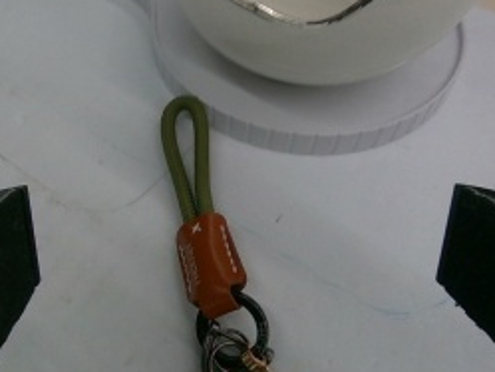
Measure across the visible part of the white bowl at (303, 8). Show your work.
Physical size ≈ 11.0 cm
Opposite edges: (185, 15), (464, 15)
Size in pixels = 464 - 185 = 279 px
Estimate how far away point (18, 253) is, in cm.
8.4
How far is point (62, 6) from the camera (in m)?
0.27
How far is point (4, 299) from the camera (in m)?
0.08
